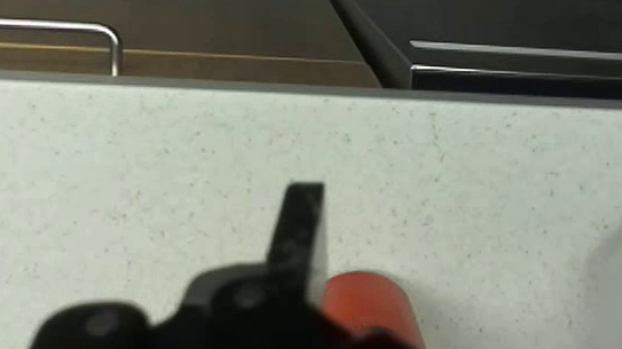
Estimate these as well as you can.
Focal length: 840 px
1. So how far away from us is the surface at (195,308) in this picture in inches? Just the number.
4.9
2. How far from the camera would you say the surface at (190,251) is in inches? Just the number.
19.7
3. Who's closer to the camera, the surface at (329,121) or the surface at (552,57)?
surface at (329,121)
4. Next, the distance between the surface at (195,308) and the surface at (329,121). Answer in inches. Just the number.
13.9
5. depth of the surface at (430,103)
Answer in inches. Just the number.
18.4
6. Measure how far the surface at (258,188) and the surface at (190,251) are from each other. Answer in inches. Just the number.
2.2
7. Looking at this photo, what's the depth of the surface at (258,188) in inches? Just the number.
19.2
8. What distance separates the surface at (213,227) from the camera in inches? Just the number.
19.5
